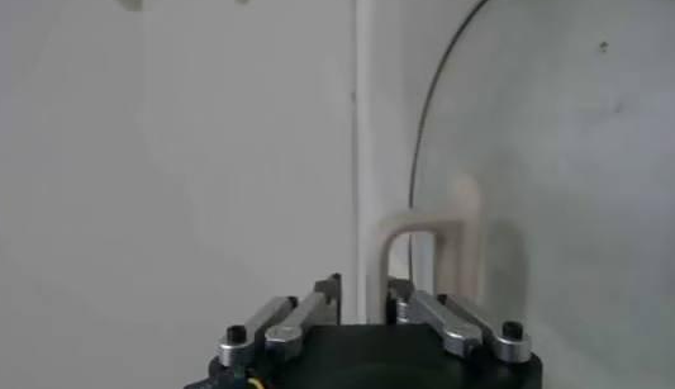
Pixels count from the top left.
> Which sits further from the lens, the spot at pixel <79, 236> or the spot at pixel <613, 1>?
the spot at pixel <79, 236>
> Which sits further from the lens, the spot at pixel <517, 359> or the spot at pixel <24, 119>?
the spot at pixel <24, 119>
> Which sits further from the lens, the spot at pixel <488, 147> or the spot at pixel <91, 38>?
the spot at pixel <91, 38>
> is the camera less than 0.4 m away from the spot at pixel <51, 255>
no
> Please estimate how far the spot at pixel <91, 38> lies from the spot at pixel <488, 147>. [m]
~0.468 m
